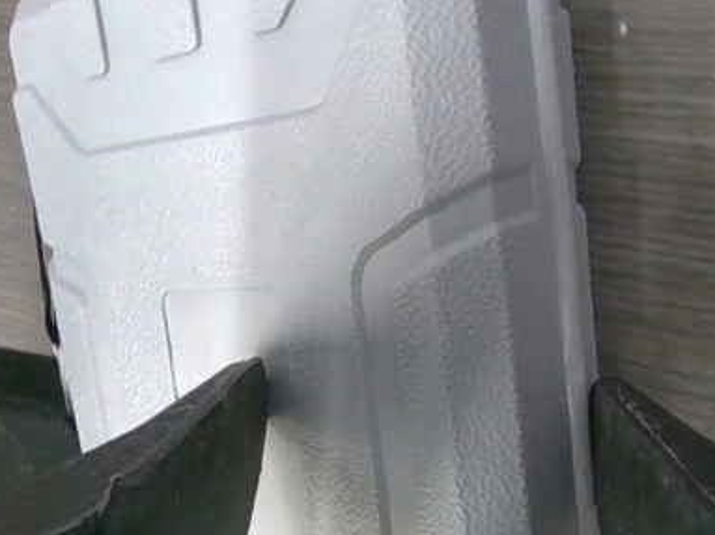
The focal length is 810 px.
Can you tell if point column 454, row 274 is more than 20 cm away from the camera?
nope
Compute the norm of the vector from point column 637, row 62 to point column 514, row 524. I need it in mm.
approx 87 mm
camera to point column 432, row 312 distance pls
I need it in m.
That's 0.125 m.
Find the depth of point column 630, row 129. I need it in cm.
Looks like 15.0 cm.
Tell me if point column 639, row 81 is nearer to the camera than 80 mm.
nope
